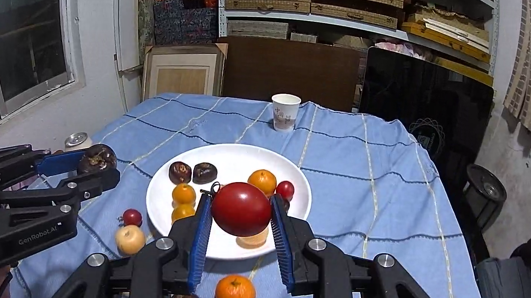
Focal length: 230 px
Scanning this photo from bottom to top, which of the red tomato @ 241,209 or the paper cup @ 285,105 do you reach last? -> the paper cup
If the orange @ 235,292 and the red tomato @ 241,209 were lined up directly in front of the lens without changing how far each is from it, which would be at least partly hidden, the red tomato @ 241,209 or the orange @ 235,292? -> the orange
If the photo is rotated 90 degrees clockwise, which ends up farther right: the paper cup or the orange @ 235,292? -> the paper cup
